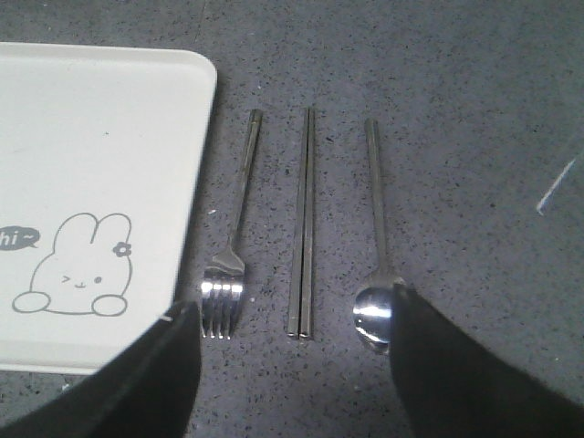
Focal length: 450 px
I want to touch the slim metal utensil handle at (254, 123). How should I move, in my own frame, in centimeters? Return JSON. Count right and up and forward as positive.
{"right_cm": -3.2, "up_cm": 0.9, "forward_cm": 25.6}

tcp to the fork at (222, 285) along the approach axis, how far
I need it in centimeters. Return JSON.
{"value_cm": 14.4}

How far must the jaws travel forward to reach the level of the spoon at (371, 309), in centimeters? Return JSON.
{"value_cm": 13.4}

